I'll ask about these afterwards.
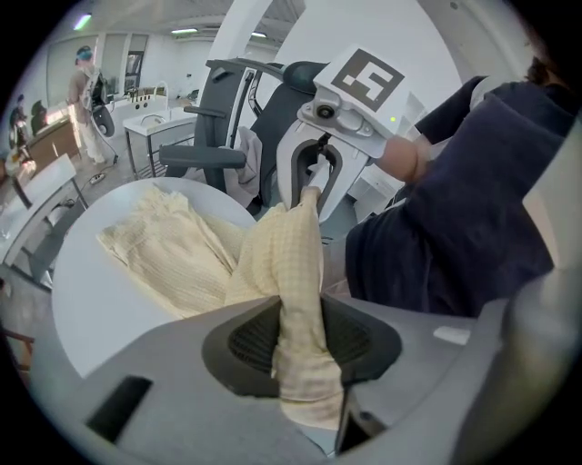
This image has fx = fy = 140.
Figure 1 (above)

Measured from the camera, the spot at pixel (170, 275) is 0.17 meters away.
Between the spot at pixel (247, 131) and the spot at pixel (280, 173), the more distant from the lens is the spot at pixel (247, 131).
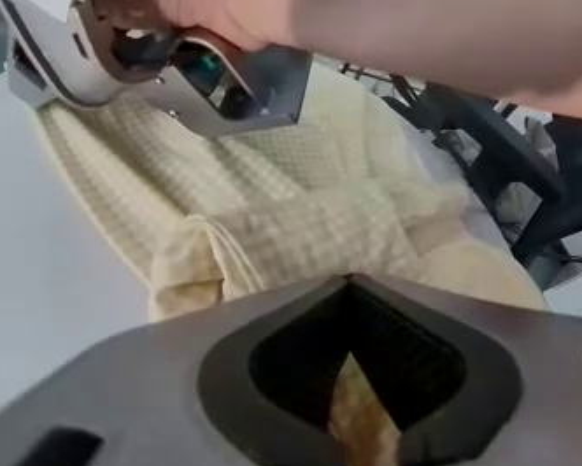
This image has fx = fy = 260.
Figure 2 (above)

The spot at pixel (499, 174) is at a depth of 0.27 meters.
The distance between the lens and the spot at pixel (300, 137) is 0.20 meters.
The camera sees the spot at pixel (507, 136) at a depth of 0.23 meters.
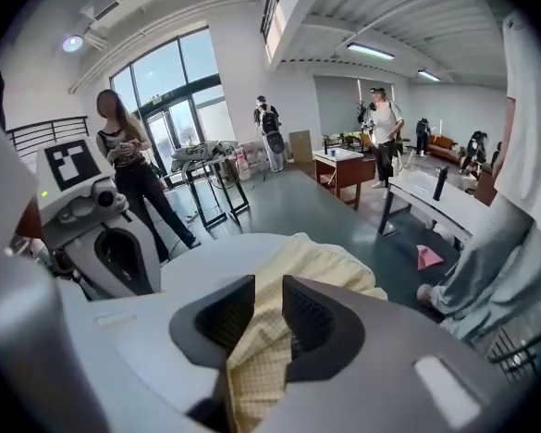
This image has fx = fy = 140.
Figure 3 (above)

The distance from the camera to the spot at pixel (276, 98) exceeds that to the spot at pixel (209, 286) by 2.70 meters.
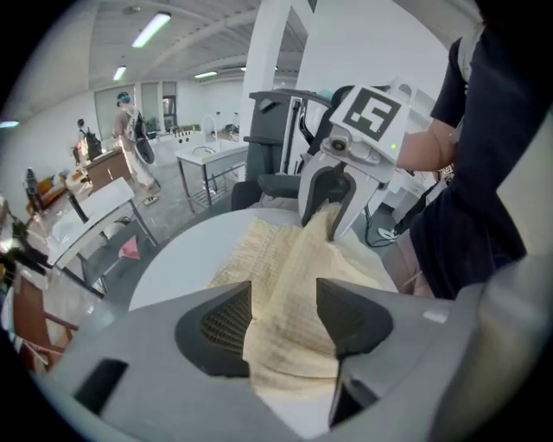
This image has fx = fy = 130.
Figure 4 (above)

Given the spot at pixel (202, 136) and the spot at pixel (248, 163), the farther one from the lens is the spot at pixel (202, 136).
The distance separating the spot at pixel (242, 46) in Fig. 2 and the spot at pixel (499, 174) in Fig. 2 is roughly 0.34 meters.
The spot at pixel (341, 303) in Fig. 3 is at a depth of 0.06 meters.
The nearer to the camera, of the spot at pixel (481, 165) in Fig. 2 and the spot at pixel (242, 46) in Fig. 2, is the spot at pixel (242, 46) in Fig. 2.
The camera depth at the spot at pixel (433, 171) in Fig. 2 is 0.26 meters.
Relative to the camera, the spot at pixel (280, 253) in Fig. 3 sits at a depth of 0.28 meters.
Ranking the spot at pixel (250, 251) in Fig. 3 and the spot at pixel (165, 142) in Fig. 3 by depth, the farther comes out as the spot at pixel (165, 142) in Fig. 3.
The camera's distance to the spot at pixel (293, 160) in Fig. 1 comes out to 0.15 meters.
